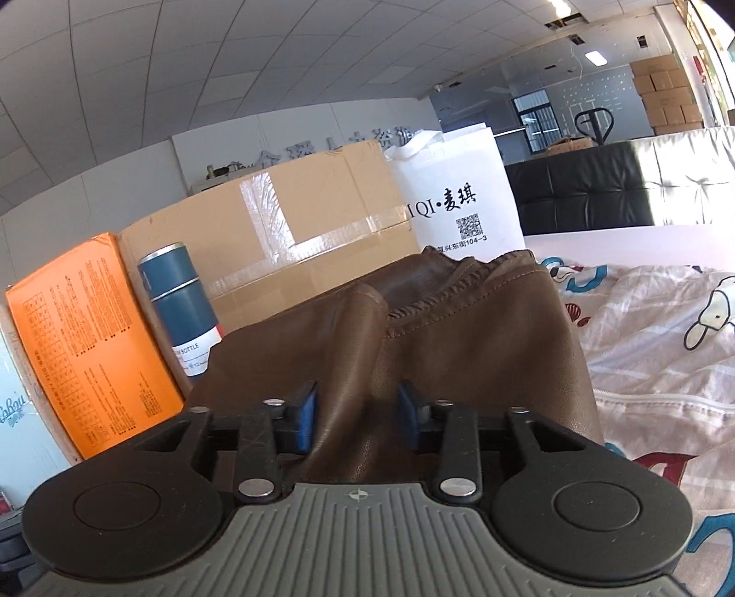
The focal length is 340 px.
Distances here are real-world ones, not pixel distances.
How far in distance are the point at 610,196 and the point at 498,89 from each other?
16.168 ft

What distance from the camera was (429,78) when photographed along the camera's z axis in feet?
14.425

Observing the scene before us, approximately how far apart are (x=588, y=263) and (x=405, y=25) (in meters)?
3.527

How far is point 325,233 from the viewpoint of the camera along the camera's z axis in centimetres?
48.1

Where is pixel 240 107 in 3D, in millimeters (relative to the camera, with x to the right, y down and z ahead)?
(-1389, -2411, 3498)

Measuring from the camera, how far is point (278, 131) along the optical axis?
4068mm

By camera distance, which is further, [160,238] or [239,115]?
[239,115]

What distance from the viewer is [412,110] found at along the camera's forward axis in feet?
17.102

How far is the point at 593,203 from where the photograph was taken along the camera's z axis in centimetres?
119.5

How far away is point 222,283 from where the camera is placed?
433 mm

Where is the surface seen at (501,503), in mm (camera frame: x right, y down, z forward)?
(26, 35, 50)

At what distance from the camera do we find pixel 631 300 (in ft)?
0.770

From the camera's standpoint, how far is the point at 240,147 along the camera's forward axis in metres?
3.827

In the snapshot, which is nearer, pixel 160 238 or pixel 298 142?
pixel 160 238

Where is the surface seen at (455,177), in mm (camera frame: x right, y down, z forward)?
(177, -227, 563)

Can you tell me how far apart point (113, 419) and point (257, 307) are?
0.270 m

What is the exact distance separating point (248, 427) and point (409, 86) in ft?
18.997

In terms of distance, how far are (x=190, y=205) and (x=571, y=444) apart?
0.470m

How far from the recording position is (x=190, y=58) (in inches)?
79.95

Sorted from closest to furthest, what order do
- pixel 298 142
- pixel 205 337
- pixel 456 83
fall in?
1. pixel 205 337
2. pixel 298 142
3. pixel 456 83

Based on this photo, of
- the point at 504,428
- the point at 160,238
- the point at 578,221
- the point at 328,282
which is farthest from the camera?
the point at 578,221

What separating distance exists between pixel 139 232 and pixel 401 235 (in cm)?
38.5
